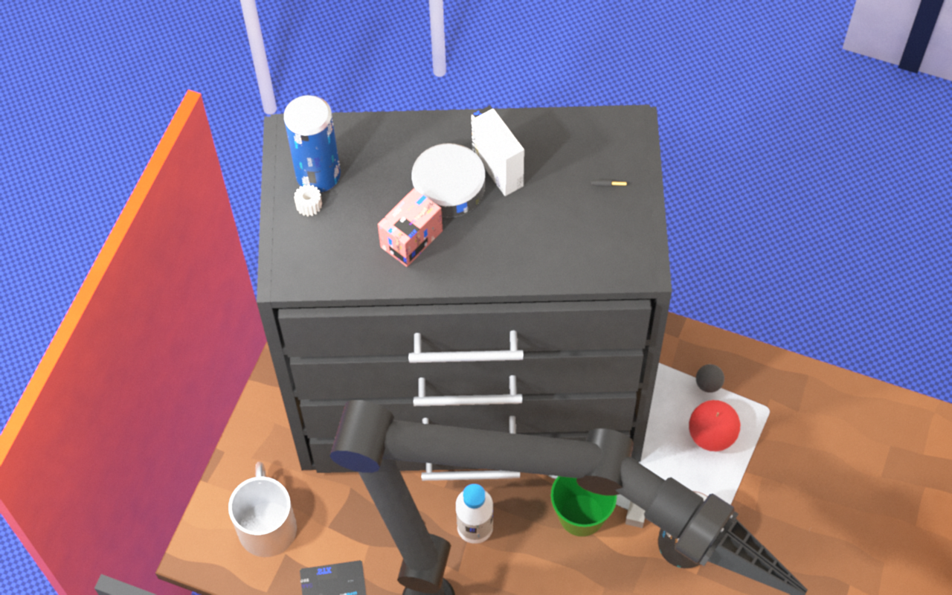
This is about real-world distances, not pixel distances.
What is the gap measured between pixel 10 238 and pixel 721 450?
1845mm

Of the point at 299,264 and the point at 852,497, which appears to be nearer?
the point at 299,264

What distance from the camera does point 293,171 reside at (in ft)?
6.910

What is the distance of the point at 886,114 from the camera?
12.539ft

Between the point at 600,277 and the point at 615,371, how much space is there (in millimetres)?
191

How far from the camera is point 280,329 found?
2127 millimetres

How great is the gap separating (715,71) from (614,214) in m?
1.885

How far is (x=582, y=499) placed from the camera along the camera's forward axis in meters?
2.454

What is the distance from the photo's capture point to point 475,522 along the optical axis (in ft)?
7.734

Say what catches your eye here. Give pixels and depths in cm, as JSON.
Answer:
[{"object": "box", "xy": [410, 227], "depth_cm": 200.6}, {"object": "mug", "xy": [262, 515], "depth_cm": 244.9}]

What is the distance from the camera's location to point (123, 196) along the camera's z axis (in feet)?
12.304

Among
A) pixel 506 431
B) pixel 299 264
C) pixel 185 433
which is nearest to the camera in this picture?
pixel 299 264

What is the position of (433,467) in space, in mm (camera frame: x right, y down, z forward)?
(-58, 235, 2451)

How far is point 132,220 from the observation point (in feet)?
8.108

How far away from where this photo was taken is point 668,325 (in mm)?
2581

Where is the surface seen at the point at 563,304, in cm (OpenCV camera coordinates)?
(10.1, 0.8, 203.9)

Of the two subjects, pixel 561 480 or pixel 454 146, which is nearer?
pixel 454 146

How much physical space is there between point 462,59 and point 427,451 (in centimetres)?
210.0
